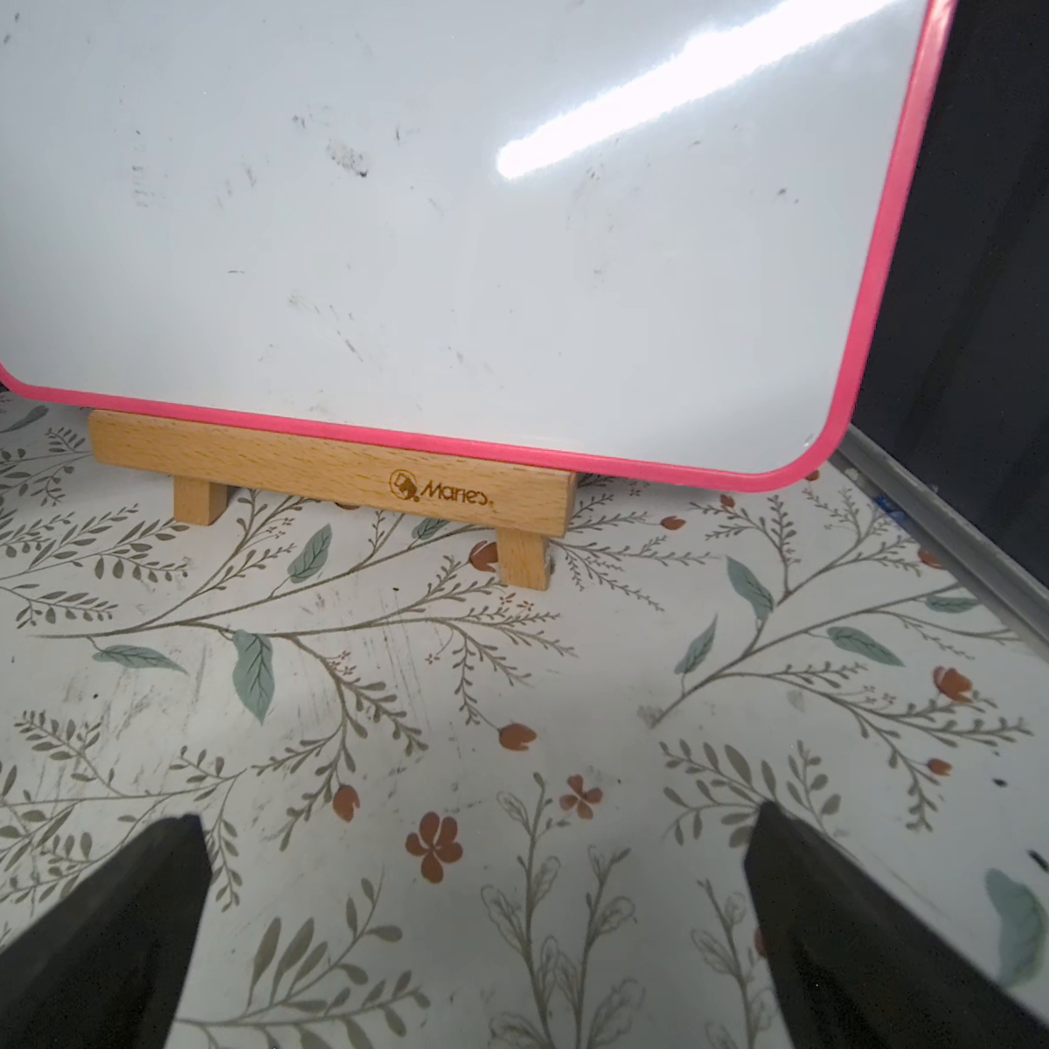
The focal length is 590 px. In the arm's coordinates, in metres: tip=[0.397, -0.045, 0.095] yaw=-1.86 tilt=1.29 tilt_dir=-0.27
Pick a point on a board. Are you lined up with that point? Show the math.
Board: at (529, 231)
Spot straight below the gripper: (509, 988)
Offset right in the image ≈ 0.016 m
Offset up in the image ≈ 0.164 m
Image right, in the arm's axes = (cos(yaw), sin(yaw)) = (cos(-1.86), sin(-1.86)) = (-0.285, -0.958)
Image up, in the arm's axes = (-sin(yaw), cos(yaw)) = (0.958, -0.285)
Move = offset right · image right + offset up · image up = 0.016 · (-0.285, -0.958) + 0.164 · (0.958, -0.285) = (0.153, -0.062) m
New position = tip + move = (0.397, -0.045) + (0.153, -0.062) = (0.550, -0.107) m
Distance to move = √(0.153² + (-0.062)²) = 0.165 m
Lined up (within 0.02 m)? 0.165 ≥ 0.02, so no
